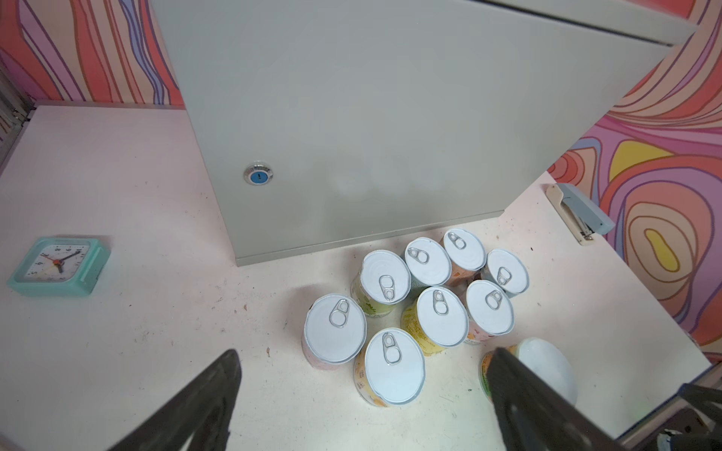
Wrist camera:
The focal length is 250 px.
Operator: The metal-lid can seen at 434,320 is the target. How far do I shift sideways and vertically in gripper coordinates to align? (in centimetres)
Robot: right by 9.7, down by 17.0
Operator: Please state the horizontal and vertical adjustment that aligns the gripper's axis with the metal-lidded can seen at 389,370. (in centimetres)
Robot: right by 3.2, down by 18.3
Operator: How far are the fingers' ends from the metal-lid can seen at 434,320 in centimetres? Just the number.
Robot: 26.6
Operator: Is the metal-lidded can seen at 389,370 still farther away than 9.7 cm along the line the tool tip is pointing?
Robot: Yes.
